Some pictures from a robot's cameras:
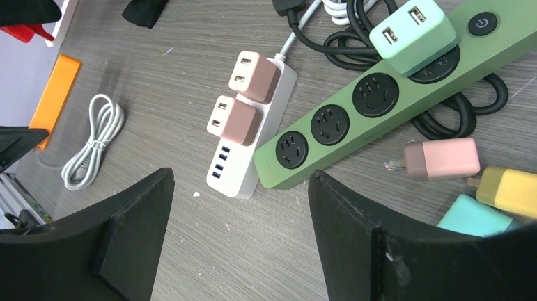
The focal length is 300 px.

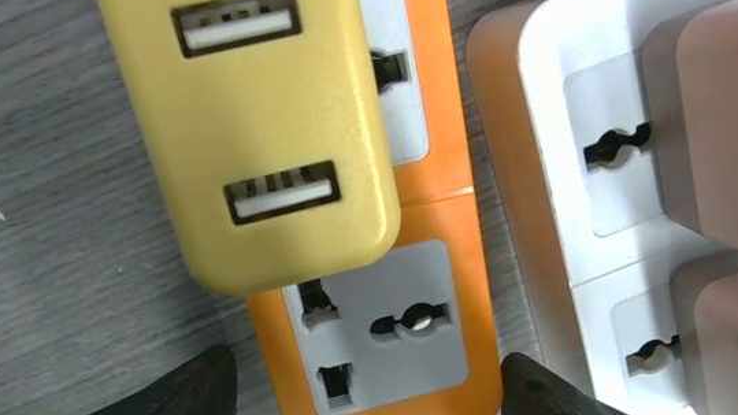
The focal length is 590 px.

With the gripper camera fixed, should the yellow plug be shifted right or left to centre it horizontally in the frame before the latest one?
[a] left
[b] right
a

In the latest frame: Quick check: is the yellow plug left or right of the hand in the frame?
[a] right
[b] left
b

